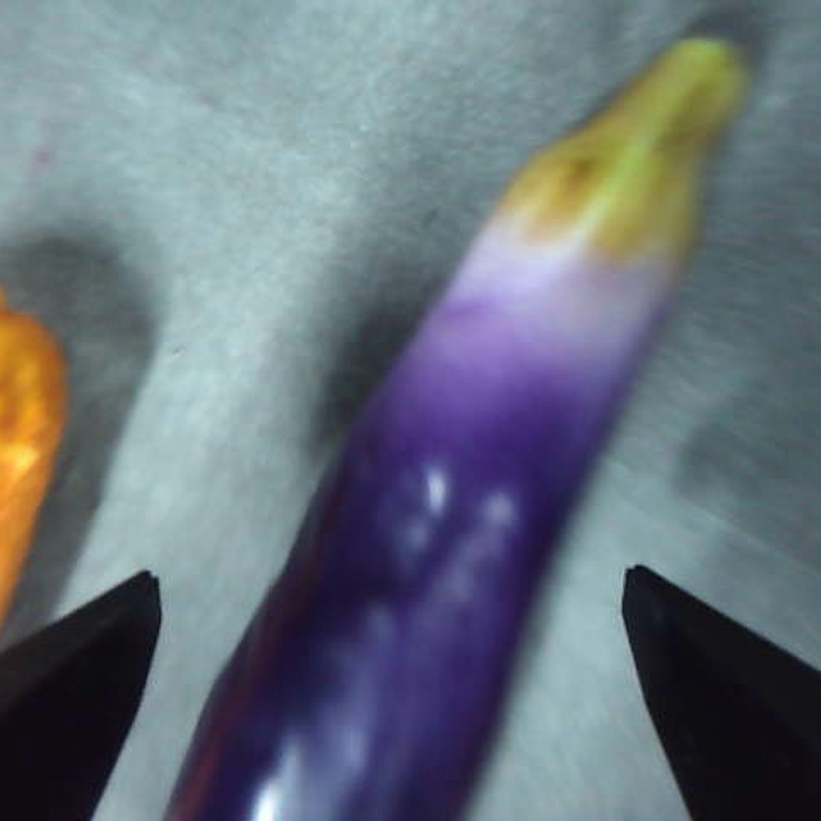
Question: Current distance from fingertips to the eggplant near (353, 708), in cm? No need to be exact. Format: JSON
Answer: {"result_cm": 2}

